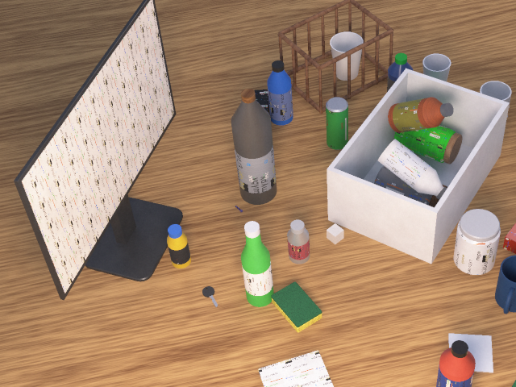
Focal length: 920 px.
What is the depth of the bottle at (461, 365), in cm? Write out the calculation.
Physical span ≈ 6.4 cm
Opposite edges: (439, 362), (474, 367)
Apparent span = √((474 - 439)² + (367 - 362)²) = 35 px
Distance from the camera = focal length · physical span / apparent span = 920 · 6.4 / 35 = 168.2 cm
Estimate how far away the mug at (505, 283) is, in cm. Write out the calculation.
Physical span ≈ 11.3 cm
Opposite edges: (505, 259), (505, 313)
Apparent span = 313 - 259 = 54 px
Distance from the camera = focal length · physical span / apparent span = 920 · 11.3 / 54 = 192.5 cm
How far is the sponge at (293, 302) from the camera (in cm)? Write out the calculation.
Physical span ≈ 10.1 cm
Opposite edges: (282, 289), (311, 324)
Apparent span = √((311 - 282)² + (324 - 289)²) = 45 px
Distance from the camera = focal length · physical span / apparent span = 920 · 10.1 / 45 = 206.5 cm
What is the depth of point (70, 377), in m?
1.89
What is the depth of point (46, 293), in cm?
203.5
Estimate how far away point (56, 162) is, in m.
1.70
